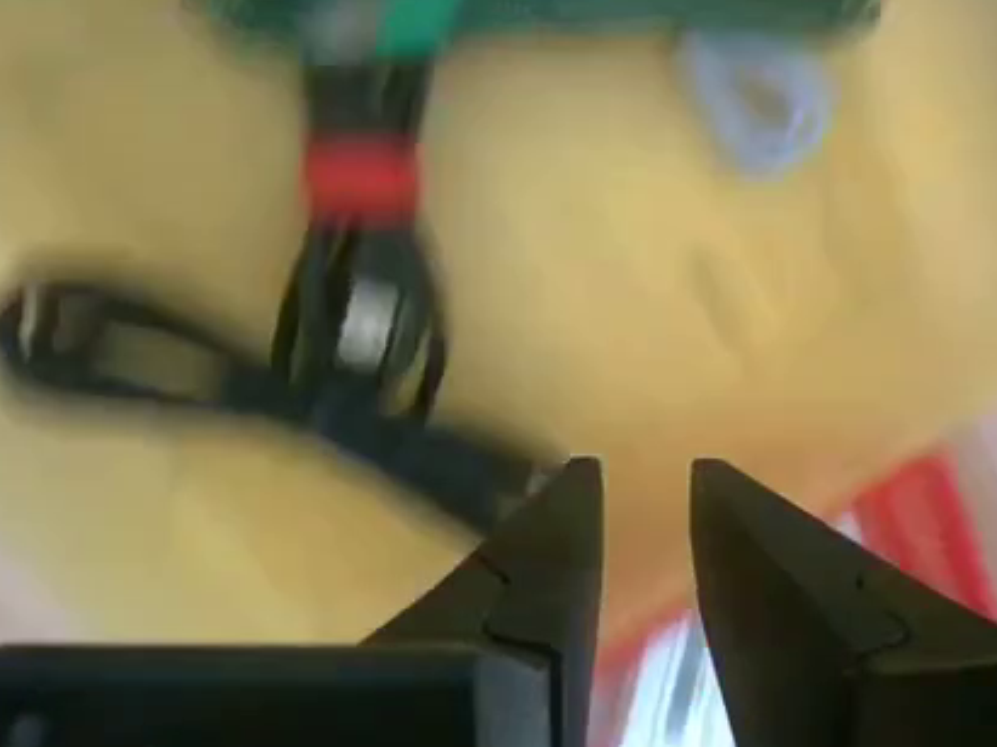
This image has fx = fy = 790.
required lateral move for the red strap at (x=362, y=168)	left
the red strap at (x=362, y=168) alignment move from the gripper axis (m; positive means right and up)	-0.060, 0.031
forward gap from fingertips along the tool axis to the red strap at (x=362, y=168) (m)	0.095
